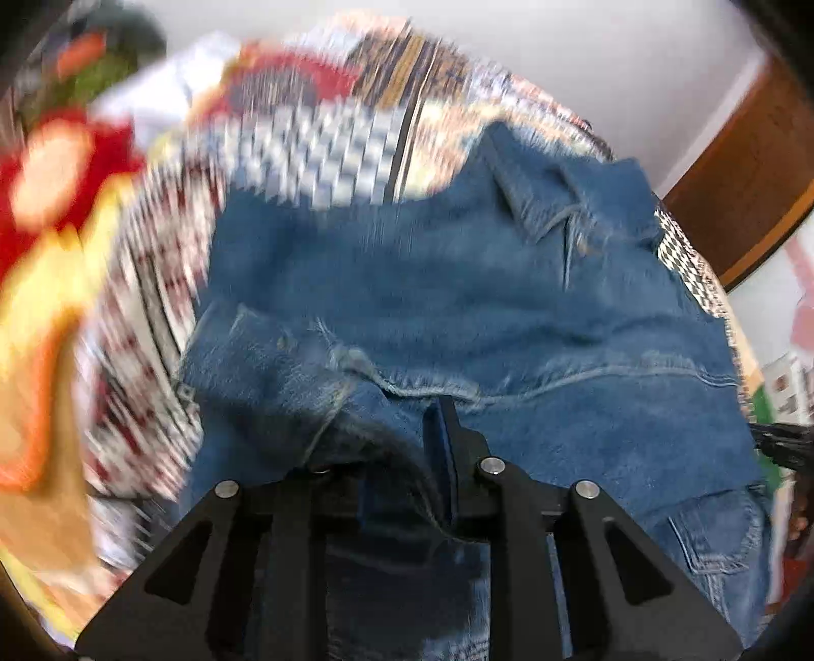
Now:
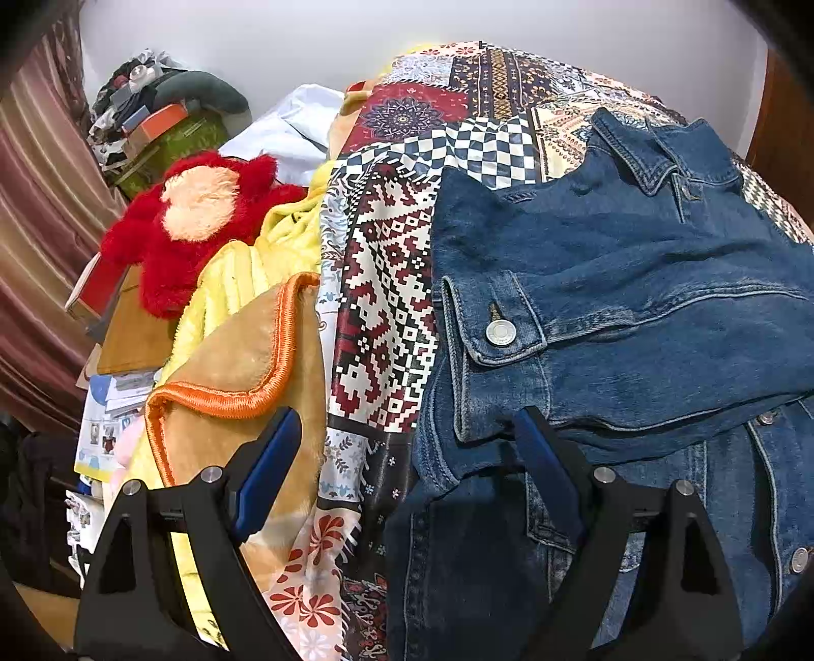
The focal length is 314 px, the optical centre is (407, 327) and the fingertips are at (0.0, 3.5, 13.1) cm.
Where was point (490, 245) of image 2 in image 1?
[273, 287]
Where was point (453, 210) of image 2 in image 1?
[227, 239]
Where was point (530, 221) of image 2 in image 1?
[343, 257]
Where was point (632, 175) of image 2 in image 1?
[511, 212]
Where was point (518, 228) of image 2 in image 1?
[322, 266]
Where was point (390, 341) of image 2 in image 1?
[157, 395]
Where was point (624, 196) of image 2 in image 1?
[493, 236]
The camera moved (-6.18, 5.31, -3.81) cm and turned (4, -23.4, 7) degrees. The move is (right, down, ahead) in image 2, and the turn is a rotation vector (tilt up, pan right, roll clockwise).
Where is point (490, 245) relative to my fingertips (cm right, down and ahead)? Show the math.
Match in image 1: (273, 287)
Lens distortion: too large to triangulate
Depth ~ 20.5 cm
Right of the camera ~ 5.6 cm
Down from the camera ~ -5.6 cm
From the fingertips = (right, down, depth) - fingertips = (5.6, -5.6, 20.5) - (0.0, 3.5, 13.1) = (5.6, -9.1, 7.4) cm
Between the fingers? no
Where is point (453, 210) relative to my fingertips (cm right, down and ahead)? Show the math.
Match in image 1: (227, 239)
Lens distortion: too large to triangulate
Depth ~ 20.1 cm
Right of the camera ~ 3.1 cm
Down from the camera ~ -7.9 cm
From the fingertips = (right, down, depth) - fingertips = (3.1, -7.9, 20.1) - (0.0, 3.5, 13.1) = (3.1, -11.4, 7.0) cm
Between the fingers? no
